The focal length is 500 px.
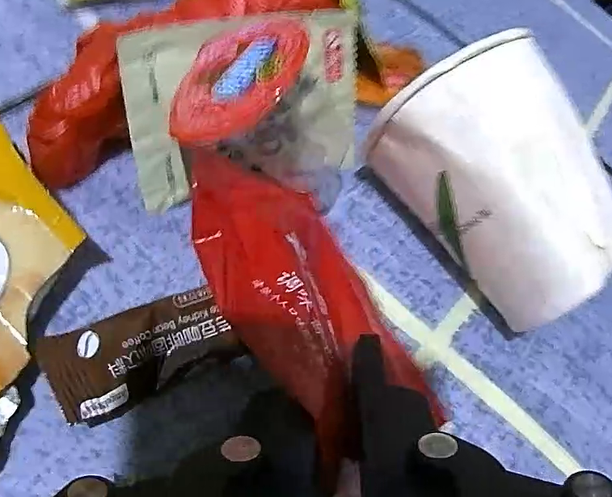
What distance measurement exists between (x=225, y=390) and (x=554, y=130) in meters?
0.125

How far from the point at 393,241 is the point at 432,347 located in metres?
0.040

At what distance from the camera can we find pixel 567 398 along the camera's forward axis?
156 millimetres

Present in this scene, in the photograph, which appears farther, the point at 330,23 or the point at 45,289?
the point at 330,23

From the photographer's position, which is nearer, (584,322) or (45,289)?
(45,289)

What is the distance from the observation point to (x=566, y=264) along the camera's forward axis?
13.2 centimetres

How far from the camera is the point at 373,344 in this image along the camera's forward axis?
114 millimetres

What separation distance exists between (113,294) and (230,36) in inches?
3.33

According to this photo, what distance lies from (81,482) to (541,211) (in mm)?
132

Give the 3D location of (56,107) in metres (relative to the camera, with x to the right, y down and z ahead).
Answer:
(-0.077, -0.042, 0.134)

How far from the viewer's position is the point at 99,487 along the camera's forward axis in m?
0.069

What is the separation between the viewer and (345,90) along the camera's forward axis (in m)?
0.173

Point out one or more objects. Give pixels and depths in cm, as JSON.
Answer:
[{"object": "red snack wrapper", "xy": [286, 275], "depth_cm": 10.8}, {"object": "red-lidded packet", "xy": [246, 82], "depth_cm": 12.8}, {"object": "white paper cup", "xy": [496, 179], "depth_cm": 13.5}, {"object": "brown coffee sachet", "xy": [141, 348], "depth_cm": 12.5}]

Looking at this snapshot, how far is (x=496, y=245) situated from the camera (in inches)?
5.56

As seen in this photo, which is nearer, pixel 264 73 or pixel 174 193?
pixel 264 73

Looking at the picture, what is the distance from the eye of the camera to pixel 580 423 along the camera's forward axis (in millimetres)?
152

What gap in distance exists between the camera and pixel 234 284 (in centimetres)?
10.7

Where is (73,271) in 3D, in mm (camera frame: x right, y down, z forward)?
(-71, 8, 142)
